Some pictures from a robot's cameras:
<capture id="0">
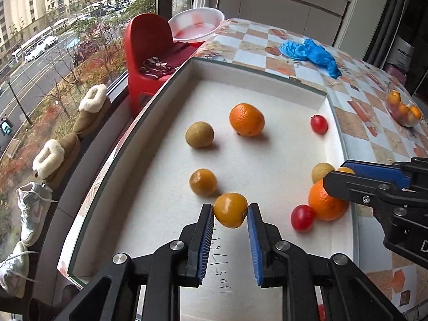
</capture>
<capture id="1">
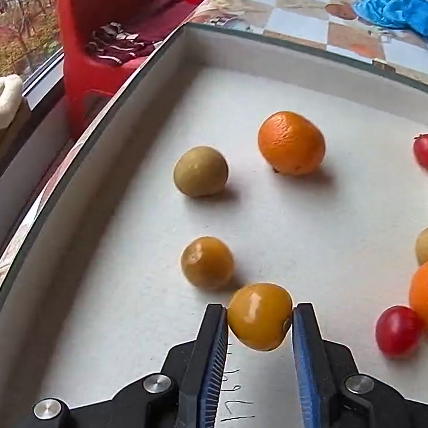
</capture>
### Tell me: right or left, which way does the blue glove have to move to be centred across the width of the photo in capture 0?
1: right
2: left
2

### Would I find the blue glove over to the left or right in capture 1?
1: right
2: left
1

